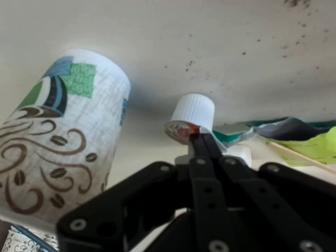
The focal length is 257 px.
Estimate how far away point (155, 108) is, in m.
0.22
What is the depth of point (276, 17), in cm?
12.1
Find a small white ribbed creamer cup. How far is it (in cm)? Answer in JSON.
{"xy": [194, 109], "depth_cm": 17.7}
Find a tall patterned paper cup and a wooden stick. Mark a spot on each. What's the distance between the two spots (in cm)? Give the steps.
Tall patterned paper cup: at (53, 140), depth ≈ 13.7 cm
Wooden stick: at (316, 163), depth ≈ 20.3 cm
Offset in the image plane ≈ 18.3 cm
Depth offset = 20.3 - 13.7 = 6.6 cm
Straight-line distance = √(offset in the image plane² + depth offset²) = √(18.3² + 6.6²) = 19.5 cm
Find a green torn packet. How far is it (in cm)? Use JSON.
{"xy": [322, 146], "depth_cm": 17.8}
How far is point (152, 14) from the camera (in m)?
0.14
